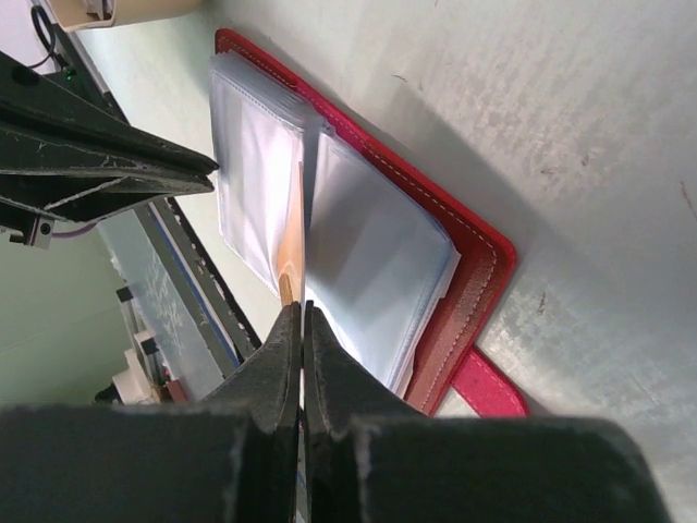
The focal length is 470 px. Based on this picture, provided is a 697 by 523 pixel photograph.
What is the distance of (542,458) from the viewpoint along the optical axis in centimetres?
3.2

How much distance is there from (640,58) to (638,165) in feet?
0.06

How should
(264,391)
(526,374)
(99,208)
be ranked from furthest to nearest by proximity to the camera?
1. (99,208)
2. (526,374)
3. (264,391)

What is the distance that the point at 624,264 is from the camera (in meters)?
0.10

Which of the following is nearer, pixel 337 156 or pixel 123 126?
pixel 337 156

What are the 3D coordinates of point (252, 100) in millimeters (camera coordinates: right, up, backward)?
(-35, 58, -167)

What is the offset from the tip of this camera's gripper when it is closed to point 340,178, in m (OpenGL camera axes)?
(0.012, 0.044, -0.004)

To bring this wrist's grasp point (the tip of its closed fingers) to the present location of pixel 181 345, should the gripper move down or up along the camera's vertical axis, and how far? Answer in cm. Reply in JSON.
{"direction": "down", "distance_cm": 9.2}

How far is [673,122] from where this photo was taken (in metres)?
0.09

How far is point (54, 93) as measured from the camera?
0.577 feet

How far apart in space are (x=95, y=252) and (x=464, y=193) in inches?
62.10

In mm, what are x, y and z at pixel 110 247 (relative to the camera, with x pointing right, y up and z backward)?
(-465, 27, -877)

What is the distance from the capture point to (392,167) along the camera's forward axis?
0.457ft

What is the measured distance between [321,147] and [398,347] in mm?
70

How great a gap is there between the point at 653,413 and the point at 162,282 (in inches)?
20.00

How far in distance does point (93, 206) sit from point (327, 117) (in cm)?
13.5

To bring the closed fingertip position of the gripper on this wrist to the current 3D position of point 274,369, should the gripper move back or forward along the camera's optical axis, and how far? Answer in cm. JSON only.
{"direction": "back", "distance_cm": 5.8}

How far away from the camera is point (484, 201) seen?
0.12 meters

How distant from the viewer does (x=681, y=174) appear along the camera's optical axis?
0.09 metres

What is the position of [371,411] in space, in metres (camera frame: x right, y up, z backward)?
(0.003, -0.023, -0.073)

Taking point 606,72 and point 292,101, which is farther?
point 292,101

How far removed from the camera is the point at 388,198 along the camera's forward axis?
0.14 meters

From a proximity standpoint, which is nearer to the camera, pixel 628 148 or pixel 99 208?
pixel 628 148

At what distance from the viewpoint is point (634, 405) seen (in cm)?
11.1

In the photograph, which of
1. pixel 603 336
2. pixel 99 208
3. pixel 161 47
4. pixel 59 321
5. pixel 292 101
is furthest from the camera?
pixel 59 321

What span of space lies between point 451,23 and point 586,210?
0.172ft

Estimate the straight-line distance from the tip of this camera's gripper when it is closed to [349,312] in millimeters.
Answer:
30
